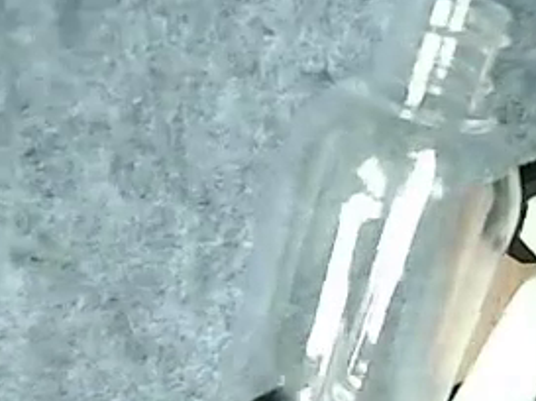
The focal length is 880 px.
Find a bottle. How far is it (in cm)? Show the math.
Pixel: (401, 223)
Edge pixels: (272, 273), (476, 319)
Size in pixels = √((476 - 272)² + (319 - 273)²) = 209 px
Real size ≈ 4.4 cm
Distance = focal length · real size / size in pixels = 880 · 4.4 / 209 = 18.5 cm
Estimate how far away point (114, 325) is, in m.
0.171
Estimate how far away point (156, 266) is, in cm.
16.6
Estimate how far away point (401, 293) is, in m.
0.176
